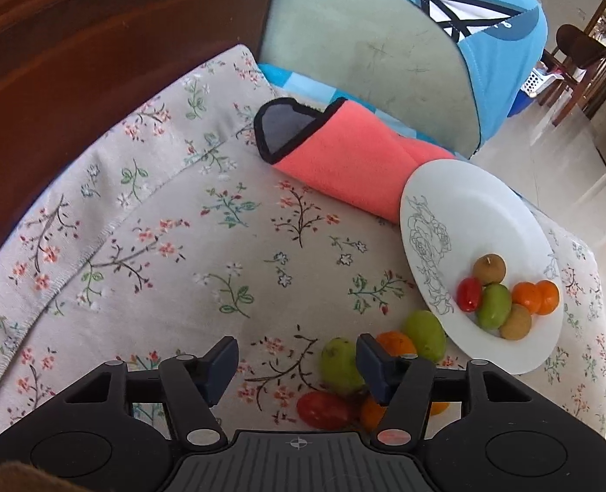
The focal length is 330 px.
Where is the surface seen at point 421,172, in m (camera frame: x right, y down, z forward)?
(0.102, -0.064, 0.264)

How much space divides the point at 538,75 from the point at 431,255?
1.60 metres

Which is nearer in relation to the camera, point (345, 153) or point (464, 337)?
point (464, 337)

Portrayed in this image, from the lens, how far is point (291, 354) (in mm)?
181

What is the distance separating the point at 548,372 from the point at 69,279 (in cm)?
39.3

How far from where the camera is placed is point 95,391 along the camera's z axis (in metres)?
0.07

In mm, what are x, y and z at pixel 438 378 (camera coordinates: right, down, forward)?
(42, 40, 88)

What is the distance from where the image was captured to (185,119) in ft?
0.79

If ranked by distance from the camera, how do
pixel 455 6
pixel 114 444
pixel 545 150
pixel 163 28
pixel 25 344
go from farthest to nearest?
pixel 545 150, pixel 455 6, pixel 163 28, pixel 25 344, pixel 114 444

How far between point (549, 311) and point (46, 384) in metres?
0.38

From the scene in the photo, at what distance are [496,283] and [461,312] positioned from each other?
41mm

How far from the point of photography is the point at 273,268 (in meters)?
0.21

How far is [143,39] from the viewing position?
18.5 centimetres

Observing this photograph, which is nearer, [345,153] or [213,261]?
[213,261]

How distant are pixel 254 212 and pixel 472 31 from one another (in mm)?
300

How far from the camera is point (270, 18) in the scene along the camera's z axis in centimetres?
34.3

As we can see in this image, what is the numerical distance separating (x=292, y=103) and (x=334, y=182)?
9.6cm

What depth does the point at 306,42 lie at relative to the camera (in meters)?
0.35

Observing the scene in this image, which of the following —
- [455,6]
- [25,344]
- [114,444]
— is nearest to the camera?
[114,444]

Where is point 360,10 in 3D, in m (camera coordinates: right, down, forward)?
(0.066, -0.270, 0.297)

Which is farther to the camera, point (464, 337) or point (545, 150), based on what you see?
point (545, 150)

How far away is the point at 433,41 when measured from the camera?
0.29m

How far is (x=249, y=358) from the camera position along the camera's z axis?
17.3 centimetres
